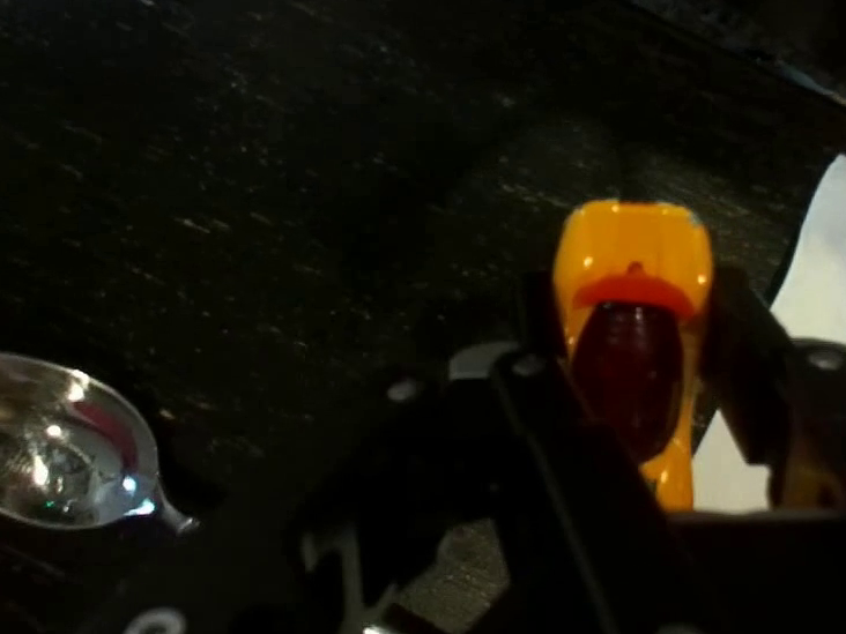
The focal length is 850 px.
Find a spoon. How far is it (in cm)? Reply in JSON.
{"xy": [22, 427], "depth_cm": 21.8}
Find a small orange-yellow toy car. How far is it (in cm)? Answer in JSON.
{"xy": [633, 262], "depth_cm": 15.7}
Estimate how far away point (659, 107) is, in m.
0.236
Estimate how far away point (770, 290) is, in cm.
23.4
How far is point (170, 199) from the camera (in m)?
0.237
